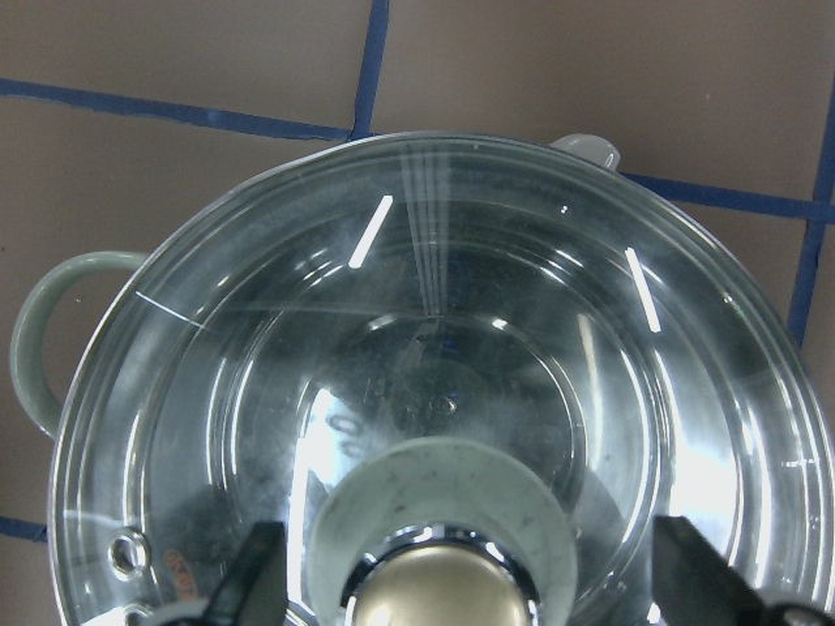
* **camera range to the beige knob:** 12.6 centimeters
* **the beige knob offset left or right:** 0.8 centimeters to the left
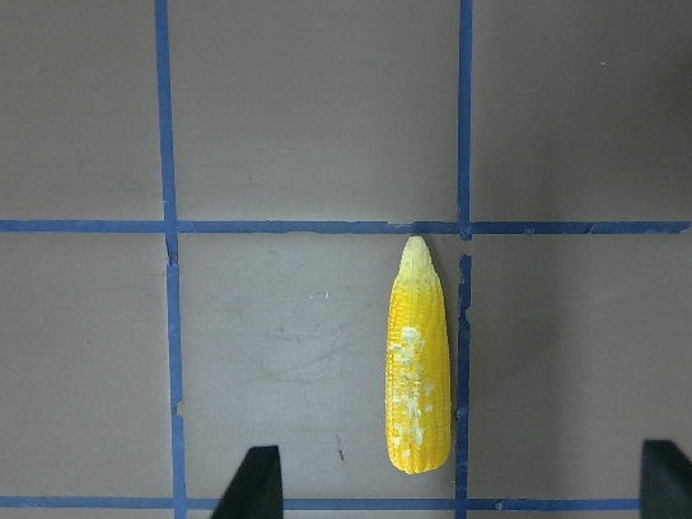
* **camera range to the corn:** 44.8 centimeters
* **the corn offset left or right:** 1.0 centimeters to the left
